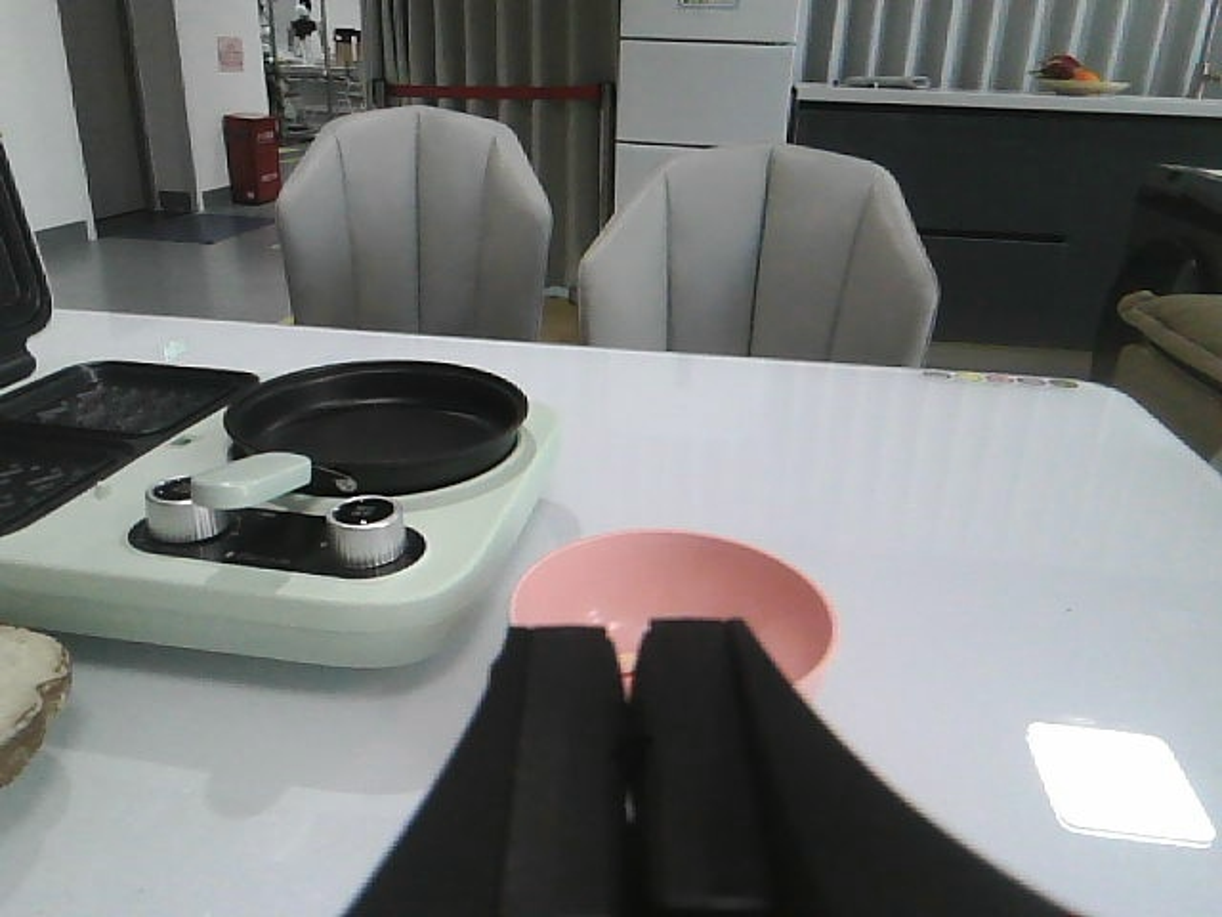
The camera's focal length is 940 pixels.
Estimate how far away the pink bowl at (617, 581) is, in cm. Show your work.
Actual size: about 13.1 cm
Edges: (515, 597), (833, 613)
Size in pixels = sqrt((833 - 515)^2 + (613 - 597)^2) = 318 px
Distance from the camera = focal length * actual size / size in pixels = 940 * 13.1 / 318 = 38.7 cm
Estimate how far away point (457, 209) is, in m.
1.772
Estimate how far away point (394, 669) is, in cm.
43.3
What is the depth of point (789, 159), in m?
1.335
